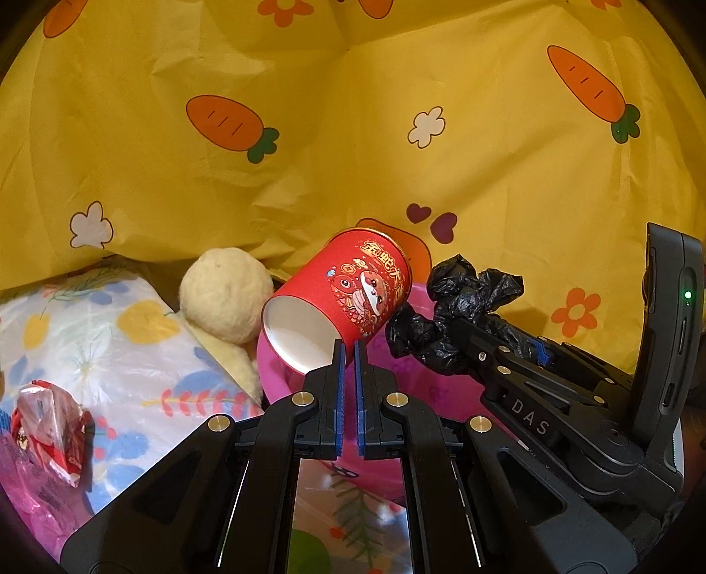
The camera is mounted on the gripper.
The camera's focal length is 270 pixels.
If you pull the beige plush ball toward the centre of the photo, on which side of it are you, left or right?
right

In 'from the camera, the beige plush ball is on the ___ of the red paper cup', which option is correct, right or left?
left

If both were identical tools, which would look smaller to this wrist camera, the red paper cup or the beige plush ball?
the beige plush ball

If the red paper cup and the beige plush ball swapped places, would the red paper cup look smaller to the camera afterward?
yes

